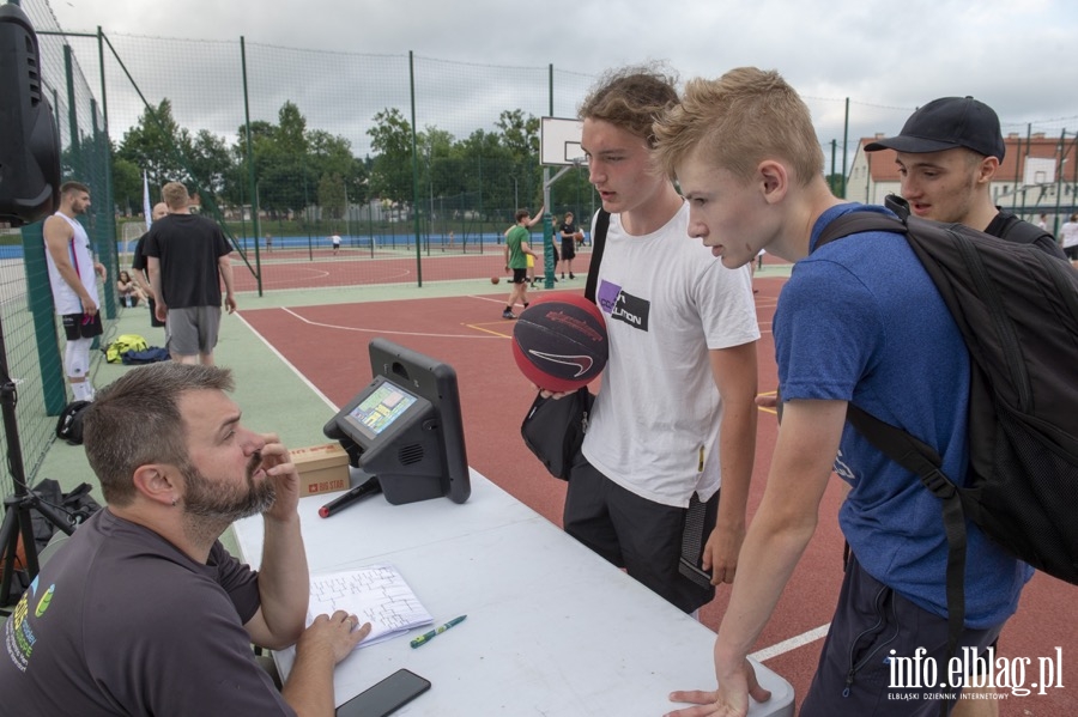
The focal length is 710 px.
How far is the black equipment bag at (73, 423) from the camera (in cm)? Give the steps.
Edges: (78, 400), (69, 444)
True span parallel to the image plane ≈ 33.0 cm
Apparent span = √((78 - 69)² + (444 - 400)²) = 45 px
Depth = focal length · true span / apparent span = 710 · 33.0 / 45 = 520.7 cm
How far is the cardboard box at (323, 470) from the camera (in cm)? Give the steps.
Edges: (297, 473), (349, 464)
True span parallel to the image plane ≈ 18.5 cm
Apparent span = √((349 - 297)² + (473 - 464)²) = 53 px
Depth = focal length · true span / apparent span = 710 · 18.5 / 53 = 247.8 cm
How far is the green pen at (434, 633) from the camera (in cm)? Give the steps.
Edges: (410, 646), (467, 617)
True span parallel to the image plane ≈ 14.7 cm
Apparent span = √((467 - 410)² + (646 - 617)²) = 64 px
Depth = focal length · true span / apparent span = 710 · 14.7 / 64 = 163.1 cm
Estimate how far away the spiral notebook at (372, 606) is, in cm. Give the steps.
Edges: (308, 625), (424, 606)
True span parallel to the image plane ≈ 30.1 cm
Apparent span = √((424 - 308)² + (625 - 606)²) = 118 px
Depth = focal length · true span / apparent span = 710 · 30.1 / 118 = 181.1 cm
